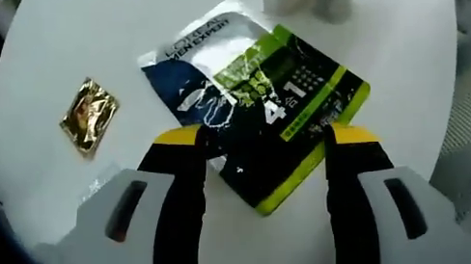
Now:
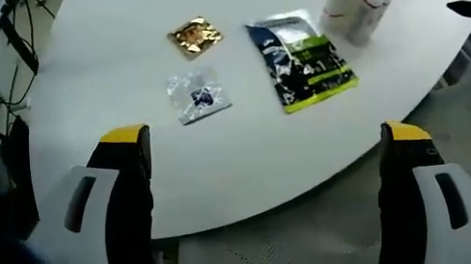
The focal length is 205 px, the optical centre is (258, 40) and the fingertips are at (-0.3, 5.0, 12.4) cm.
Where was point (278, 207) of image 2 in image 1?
out of view
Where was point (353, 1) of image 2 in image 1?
out of view
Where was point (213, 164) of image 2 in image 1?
out of view
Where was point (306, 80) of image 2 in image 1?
[277, 136]
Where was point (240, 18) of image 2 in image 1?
[138, 57]
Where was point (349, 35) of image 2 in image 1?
[320, 9]
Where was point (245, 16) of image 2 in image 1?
[144, 50]
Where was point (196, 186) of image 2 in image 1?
out of view
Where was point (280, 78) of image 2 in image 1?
[224, 153]
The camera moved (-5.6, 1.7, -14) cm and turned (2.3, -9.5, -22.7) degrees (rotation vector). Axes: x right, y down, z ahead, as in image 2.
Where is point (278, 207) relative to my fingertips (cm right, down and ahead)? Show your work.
Same point in image 1: out of view, so can't triangulate
Estimated depth ≈ 15.4 cm
Right of the camera ≈ 2.0 cm
Down from the camera ≈ 16.9 cm
Offset = (right, down, depth) - fingertips = (2.0, 16.9, 15.4) - (-0.3, 5.0, 12.4) = (2.3, 11.9, 3.0) cm
Between the fingers? no
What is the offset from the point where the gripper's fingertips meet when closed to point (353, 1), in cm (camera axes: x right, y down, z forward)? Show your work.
Same point in image 1: out of view, so can't triangulate
Estimated depth ≈ 28.1 cm
Right of the camera ≈ 14.3 cm
Down from the camera ≈ -5.8 cm
Offset = (right, down, depth) - fingertips = (14.3, -5.8, 28.1) - (-0.3, 5.0, 12.4) = (14.6, -10.8, 15.7) cm
Between the fingers? no
